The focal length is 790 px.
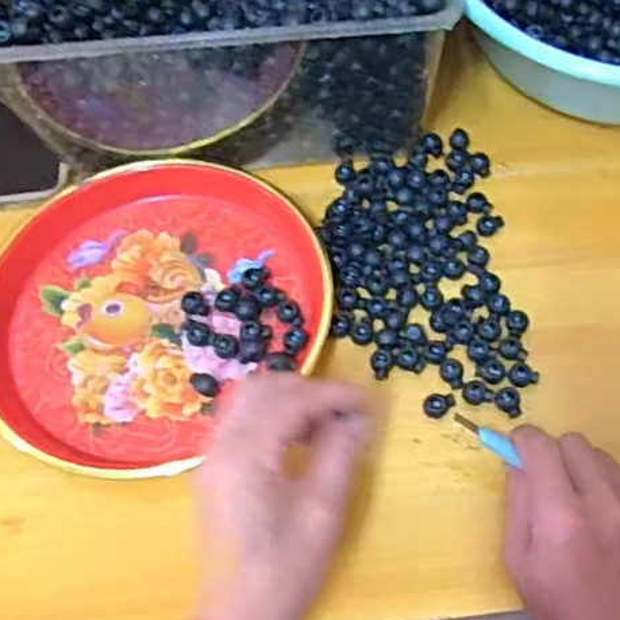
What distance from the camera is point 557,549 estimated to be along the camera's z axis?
379 mm

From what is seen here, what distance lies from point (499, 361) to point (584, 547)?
0.141 meters

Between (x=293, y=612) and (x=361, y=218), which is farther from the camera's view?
(x=361, y=218)

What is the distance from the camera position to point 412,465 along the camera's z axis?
0.468 metres

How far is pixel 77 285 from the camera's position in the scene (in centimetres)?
54.5

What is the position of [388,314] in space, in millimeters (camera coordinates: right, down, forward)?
(52, 3, 505)

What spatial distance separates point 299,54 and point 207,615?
309mm

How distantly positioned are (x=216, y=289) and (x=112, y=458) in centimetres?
12.3

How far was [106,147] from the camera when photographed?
556 millimetres

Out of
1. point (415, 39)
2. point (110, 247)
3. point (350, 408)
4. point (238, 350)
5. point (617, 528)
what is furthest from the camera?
point (110, 247)

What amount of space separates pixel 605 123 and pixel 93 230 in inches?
14.51

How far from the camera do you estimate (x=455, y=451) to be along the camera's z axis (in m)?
0.466

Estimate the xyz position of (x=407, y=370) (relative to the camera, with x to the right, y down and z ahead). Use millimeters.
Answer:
(62, 39, 491)

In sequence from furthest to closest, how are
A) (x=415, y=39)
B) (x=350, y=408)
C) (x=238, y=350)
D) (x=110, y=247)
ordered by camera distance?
1. (x=110, y=247)
2. (x=238, y=350)
3. (x=415, y=39)
4. (x=350, y=408)

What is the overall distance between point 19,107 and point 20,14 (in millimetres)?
55

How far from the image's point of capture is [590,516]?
373 millimetres

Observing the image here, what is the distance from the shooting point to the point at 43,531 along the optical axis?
0.480 m

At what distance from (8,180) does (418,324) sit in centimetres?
47.4

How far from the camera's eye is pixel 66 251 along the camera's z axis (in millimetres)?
555

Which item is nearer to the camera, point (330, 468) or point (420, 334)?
point (330, 468)

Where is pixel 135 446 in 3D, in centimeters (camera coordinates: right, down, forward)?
(-10.2, 8.2, 48.9)

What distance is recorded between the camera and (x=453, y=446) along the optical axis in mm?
468

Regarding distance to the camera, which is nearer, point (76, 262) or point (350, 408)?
point (350, 408)
